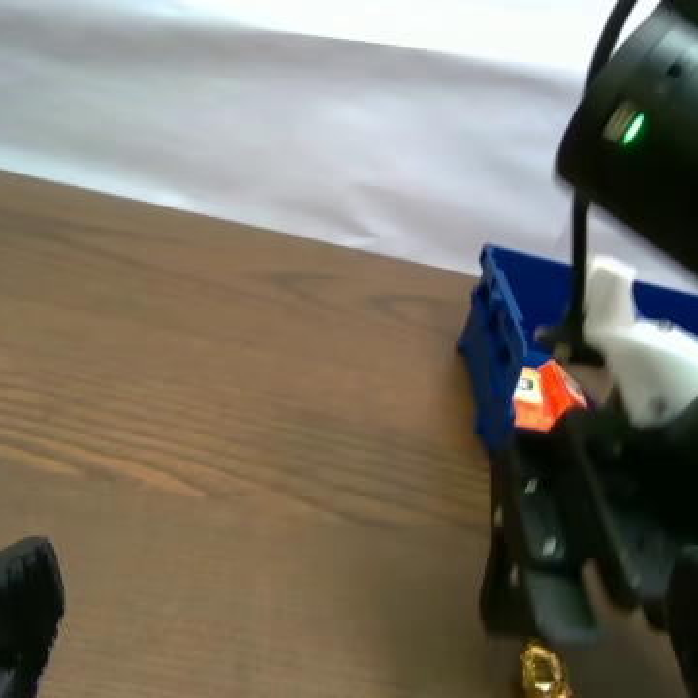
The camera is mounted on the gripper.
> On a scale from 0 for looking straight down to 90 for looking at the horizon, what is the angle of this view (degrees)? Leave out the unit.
58
